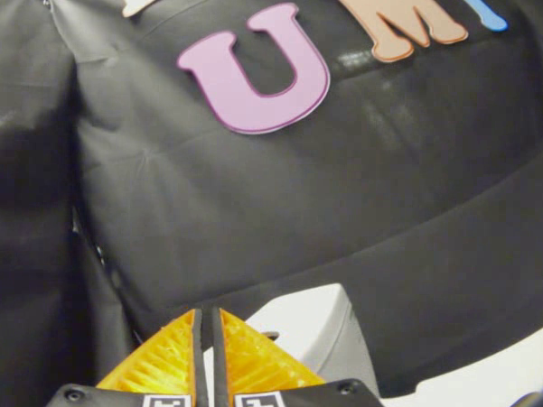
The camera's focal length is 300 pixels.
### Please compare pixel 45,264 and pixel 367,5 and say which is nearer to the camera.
pixel 45,264

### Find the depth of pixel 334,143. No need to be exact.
54 centimeters

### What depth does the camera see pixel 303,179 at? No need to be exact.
55 centimeters

